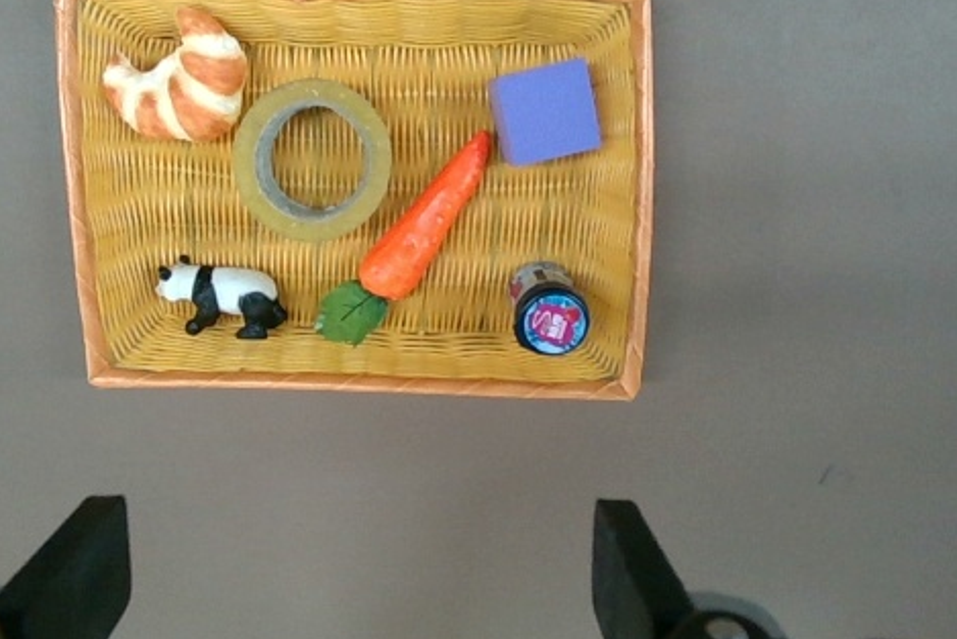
Advance the TCP 80 centimeters along its approach direction: would it remain short of the croissant @ column 178, row 76? Write 1 for yes and 0 for no.
Answer:
0
Camera view: the croissant @ column 178, row 76 left or right of the gripper?
Answer:
Left
